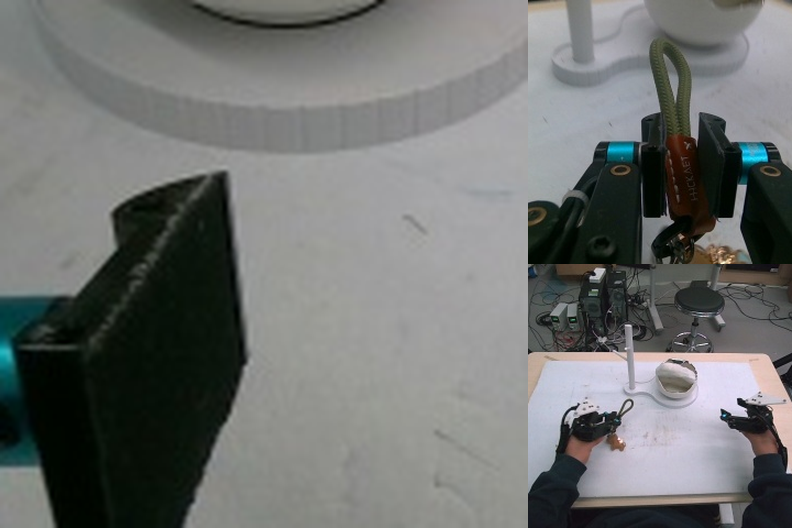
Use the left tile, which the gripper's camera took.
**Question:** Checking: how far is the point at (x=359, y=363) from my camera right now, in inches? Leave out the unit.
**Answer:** 8

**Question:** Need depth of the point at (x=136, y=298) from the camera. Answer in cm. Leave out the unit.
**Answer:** 9

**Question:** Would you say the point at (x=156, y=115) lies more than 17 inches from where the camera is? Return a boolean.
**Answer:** False

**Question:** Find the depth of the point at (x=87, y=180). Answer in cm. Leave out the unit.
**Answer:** 24

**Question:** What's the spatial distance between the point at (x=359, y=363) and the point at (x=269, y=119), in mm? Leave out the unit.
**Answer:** 75

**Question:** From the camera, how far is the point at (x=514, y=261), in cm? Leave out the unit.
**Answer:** 20

